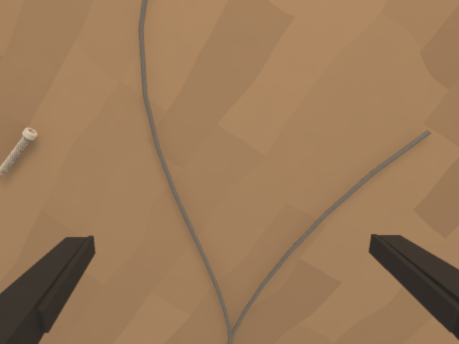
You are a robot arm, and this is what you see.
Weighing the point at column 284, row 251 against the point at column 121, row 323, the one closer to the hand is the point at column 284, row 251.
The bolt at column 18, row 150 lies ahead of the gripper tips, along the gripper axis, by 14.2 centimetres.
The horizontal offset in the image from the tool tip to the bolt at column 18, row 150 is 14.5 centimetres to the left.
